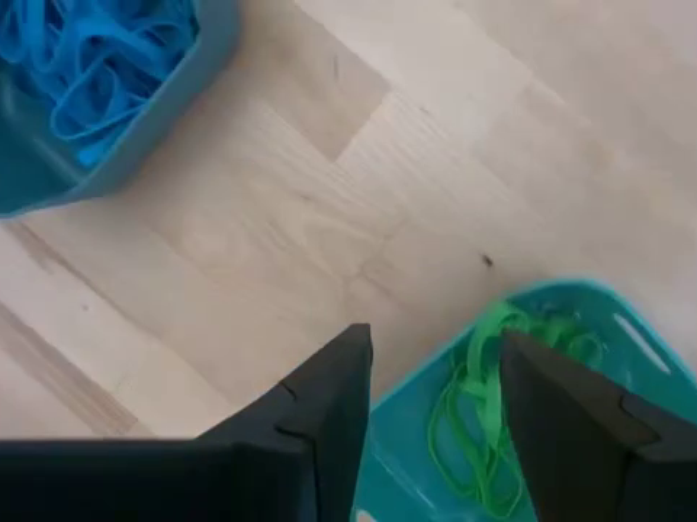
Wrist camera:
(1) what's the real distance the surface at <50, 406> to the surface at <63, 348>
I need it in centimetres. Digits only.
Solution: 3.8
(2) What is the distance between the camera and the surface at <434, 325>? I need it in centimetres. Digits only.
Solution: 24.1
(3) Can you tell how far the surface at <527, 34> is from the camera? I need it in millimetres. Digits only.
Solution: 215
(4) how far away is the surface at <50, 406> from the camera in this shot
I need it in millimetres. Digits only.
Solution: 295
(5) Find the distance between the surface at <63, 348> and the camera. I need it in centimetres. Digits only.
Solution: 28.8
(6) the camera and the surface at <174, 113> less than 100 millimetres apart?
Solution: No
